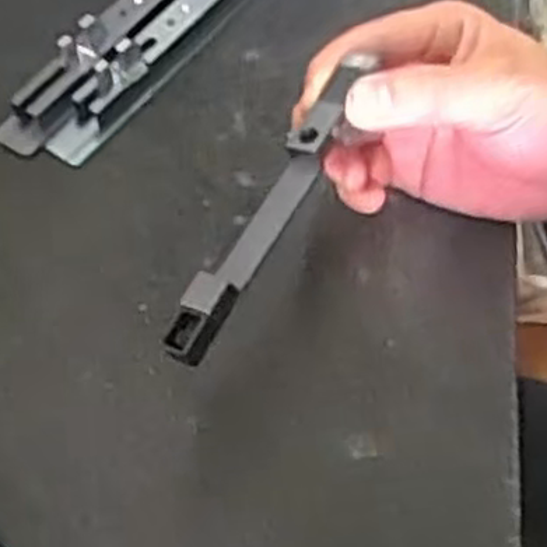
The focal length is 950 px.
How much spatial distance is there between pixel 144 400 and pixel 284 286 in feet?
0.258

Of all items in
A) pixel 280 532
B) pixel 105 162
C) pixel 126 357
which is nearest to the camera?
pixel 280 532

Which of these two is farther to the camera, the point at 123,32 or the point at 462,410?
the point at 123,32

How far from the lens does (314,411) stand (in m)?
0.396

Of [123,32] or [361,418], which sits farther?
[123,32]

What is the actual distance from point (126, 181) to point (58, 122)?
0.159 ft

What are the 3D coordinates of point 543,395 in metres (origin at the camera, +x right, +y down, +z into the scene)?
(0.176, 0.080, 0.635)

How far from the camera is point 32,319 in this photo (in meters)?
0.422

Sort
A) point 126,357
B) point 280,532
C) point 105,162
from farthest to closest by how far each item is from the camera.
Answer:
point 105,162
point 126,357
point 280,532

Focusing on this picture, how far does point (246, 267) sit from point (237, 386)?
0.072 meters

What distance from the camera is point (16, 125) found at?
47.2cm

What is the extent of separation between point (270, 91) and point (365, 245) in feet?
0.338

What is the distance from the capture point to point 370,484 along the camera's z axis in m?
0.380

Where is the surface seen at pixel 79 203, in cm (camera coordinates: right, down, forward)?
(-9.3, -3.3, 45.3)

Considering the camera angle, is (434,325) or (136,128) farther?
(136,128)

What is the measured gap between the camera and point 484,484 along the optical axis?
0.378m

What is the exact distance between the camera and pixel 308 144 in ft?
1.211

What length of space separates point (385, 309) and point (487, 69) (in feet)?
0.351

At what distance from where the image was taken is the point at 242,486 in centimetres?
37.9

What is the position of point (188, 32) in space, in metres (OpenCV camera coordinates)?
(-0.044, -0.123, 0.494)

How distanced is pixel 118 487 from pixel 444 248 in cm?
17.8

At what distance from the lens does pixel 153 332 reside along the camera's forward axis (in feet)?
1.373

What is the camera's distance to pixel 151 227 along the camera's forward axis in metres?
0.446
